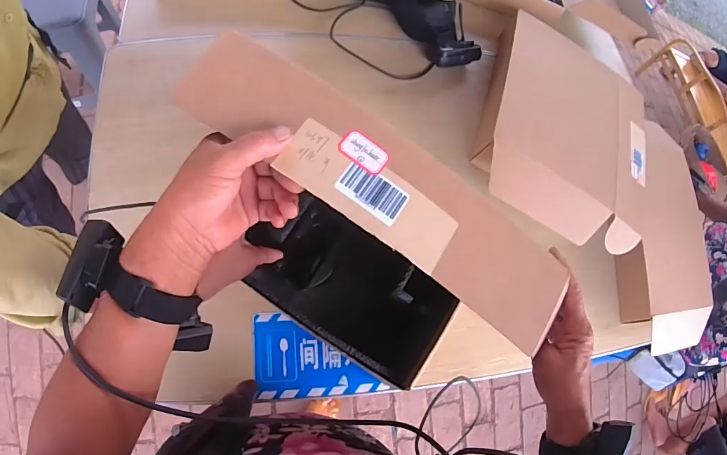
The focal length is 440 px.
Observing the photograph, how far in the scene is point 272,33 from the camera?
27.86 inches

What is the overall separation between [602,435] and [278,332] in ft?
1.40

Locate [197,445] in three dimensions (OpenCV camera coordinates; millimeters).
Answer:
(-153, 209, 355)

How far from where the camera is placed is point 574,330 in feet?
1.19

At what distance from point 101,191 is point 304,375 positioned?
1.310 ft

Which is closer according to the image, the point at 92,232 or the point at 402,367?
the point at 92,232

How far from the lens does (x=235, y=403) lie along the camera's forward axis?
382 millimetres

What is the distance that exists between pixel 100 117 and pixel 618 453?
794 millimetres

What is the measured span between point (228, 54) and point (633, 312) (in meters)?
0.78

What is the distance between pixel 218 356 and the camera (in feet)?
2.06

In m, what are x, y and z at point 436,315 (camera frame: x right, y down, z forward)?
(0.099, 0.114, 0.564)

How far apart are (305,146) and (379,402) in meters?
1.18

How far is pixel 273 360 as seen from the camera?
56.0 cm

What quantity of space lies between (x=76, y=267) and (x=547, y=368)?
40.2 cm

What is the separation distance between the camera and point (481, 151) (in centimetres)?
71.6

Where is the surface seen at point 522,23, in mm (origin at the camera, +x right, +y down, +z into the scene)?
(328, -398, 745)

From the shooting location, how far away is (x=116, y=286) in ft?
0.87

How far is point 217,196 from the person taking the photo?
288mm

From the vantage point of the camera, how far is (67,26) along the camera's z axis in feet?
3.04
